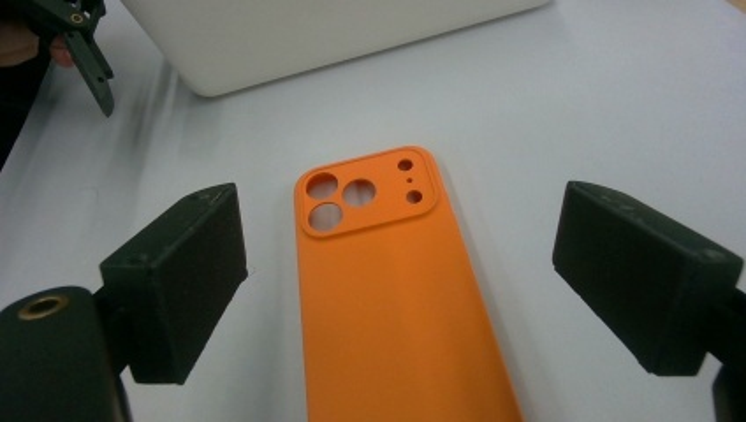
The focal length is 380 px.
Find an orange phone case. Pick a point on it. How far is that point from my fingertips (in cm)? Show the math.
Where the fingertips would meet: pixel (402, 233), depth: about 11.2 cm
Orange phone case: pixel (405, 364), depth: about 14.4 cm
Forward = object depth - fingertip depth = 14.4 - 11.2 = 3.2 cm
Right of the fingertips: about 0.4 cm
Down from the fingertips: about 5.2 cm
Total distance = sqrt(forward^2 + right^2 + down^2) = sqrt(3.2^2 + 0.4^2 + 5.2^2) = 6.1 cm
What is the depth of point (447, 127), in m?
0.221
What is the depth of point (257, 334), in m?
0.171
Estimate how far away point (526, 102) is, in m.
0.222
